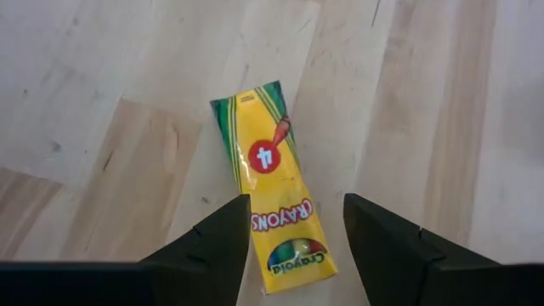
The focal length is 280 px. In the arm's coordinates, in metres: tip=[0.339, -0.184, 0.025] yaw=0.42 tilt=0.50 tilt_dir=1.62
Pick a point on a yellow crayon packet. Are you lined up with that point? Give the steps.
Yellow crayon packet: at (275, 190)
Where the gripper would land: (290, 201)
Gap right in the picture ≈ -0.006 m
Gap up in the picture ≈ 0.005 m
Picture right, in the arm's axes = (cos(yaw), sin(yaw)) = (cos(0.42), sin(0.42)) = (0.913, 0.408)
Picture up, in the arm's axes = (-sin(yaw), cos(yaw)) = (-0.408, 0.913)
Move = gap right × picture right + gap up × picture up = -0.006 × (0.913, 0.408) + 0.005 × (-0.408, 0.913) = (-0.008, 0.002) m
Goal = tip + move = (0.339, -0.184) + (-0.008, 0.002) = (0.331, -0.182) m
Distance to move = √((-0.008)² + 0.002²) = 0.008 m
Lined up (within 0.02 m)? 0.008 < 0.02, so yes
